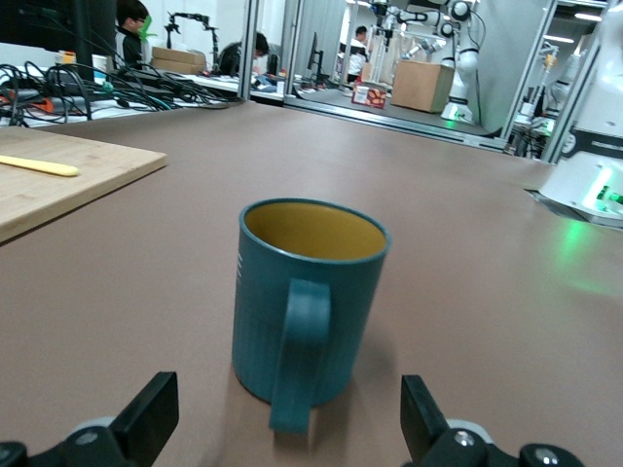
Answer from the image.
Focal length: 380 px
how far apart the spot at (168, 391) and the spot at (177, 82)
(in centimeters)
Approx. 135.7 cm
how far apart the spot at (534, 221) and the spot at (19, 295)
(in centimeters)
Approx. 68.5 cm
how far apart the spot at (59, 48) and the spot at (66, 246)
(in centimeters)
Approx. 91.8 cm
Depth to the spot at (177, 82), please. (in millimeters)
Approx. 1289 mm
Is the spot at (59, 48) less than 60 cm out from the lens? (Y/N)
N
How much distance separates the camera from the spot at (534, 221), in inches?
Approx. 24.8 in
